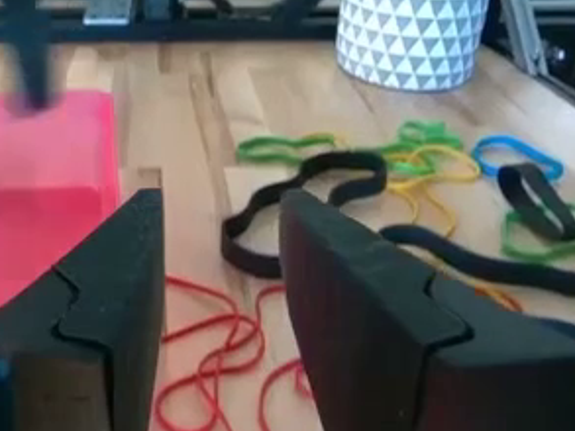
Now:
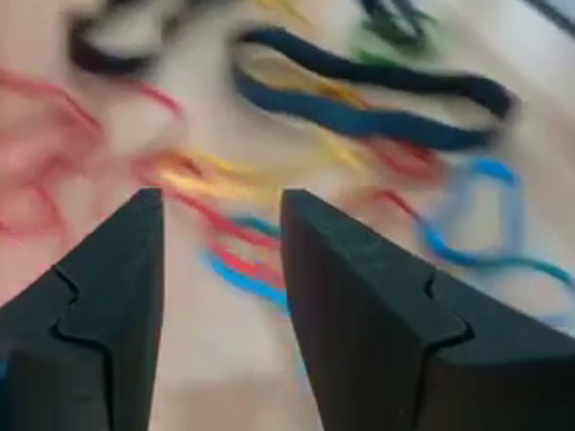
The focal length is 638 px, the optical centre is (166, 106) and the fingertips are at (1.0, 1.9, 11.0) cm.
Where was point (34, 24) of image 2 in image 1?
[191, 225]
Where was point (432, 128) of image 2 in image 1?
out of view
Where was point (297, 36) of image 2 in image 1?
[442, 235]
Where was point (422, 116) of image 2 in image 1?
out of view
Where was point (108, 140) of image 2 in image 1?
[265, 342]
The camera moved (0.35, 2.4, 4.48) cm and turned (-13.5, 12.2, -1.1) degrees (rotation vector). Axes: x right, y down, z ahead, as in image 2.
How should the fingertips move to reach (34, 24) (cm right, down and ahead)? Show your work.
Match in image 1: (191, 225)
Lens distortion: small
Corrected for the turn = (191, 225) rotated by (13.5, -12.2, 1.1) degrees = (53, 72)
Shift in y = 72 - 24 = 48 px
Pixels from centre = 72 - 106 = -34 px
Depth = (focal length × move down - pixels from centre × move ahead) / shift = (638 × 2.4 - (-34) × 4.48) / 48 = (1531.2 - (-152.32)) / 48 = 1683.52 / 48 = 35.1 cm
Right of the camera = (x - centre x) × depth / focal length = (34 - 166) × 35.1 / 638 = -7.3 cm
Down from the camera = (y - centre y) × depth / focal length = (24 - 106) × 35.1 / 638 = -4.5 cm
Offset = (right, down, depth) - fingertips = (-7.3, -4.5, 35.1) - (1.0, 1.9, 11.0) = (-8.3, -6.4, 24.1) cm
Between the fingers? no
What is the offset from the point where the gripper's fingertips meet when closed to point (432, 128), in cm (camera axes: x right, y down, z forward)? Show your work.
Match in image 1: out of view, so can't triangulate
Depth ≈ 29.2 cm
Right of the camera = (x - centre x) × depth / focal length = (432 - 166) × 29.2 / 638 = 12.2 cm
Down from the camera = (y - centre y) × depth / focal length = (128 - 106) × 29.2 / 638 = 1.0 cm
Offset = (right, down, depth) - fingertips = (12.2, 1.0, 29.2) - (1.0, 1.9, 11.0) = (11.2, -0.9, 18.2) cm
Between the fingers? no
